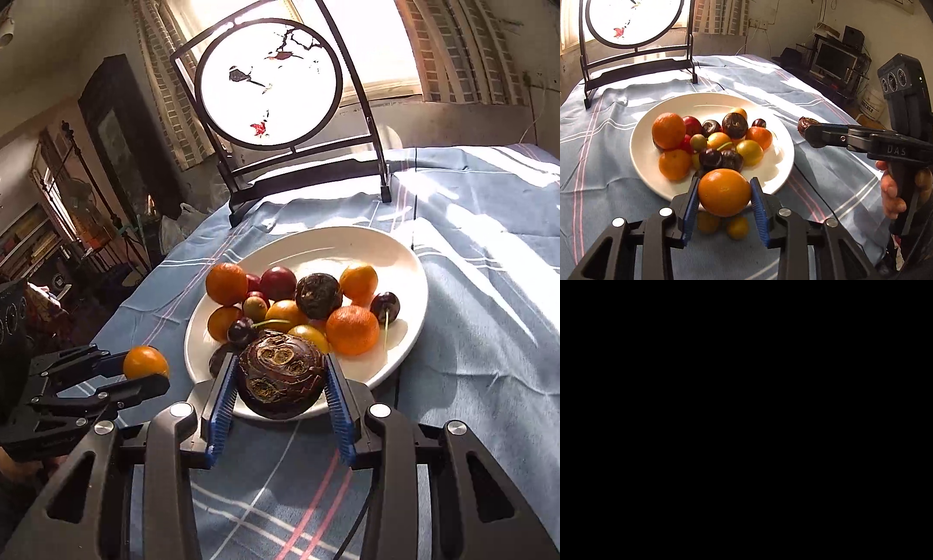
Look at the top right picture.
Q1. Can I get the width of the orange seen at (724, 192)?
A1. 3.7 cm

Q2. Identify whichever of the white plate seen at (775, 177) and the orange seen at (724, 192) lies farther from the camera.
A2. the white plate

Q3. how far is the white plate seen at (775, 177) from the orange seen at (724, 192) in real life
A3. 13.0 cm

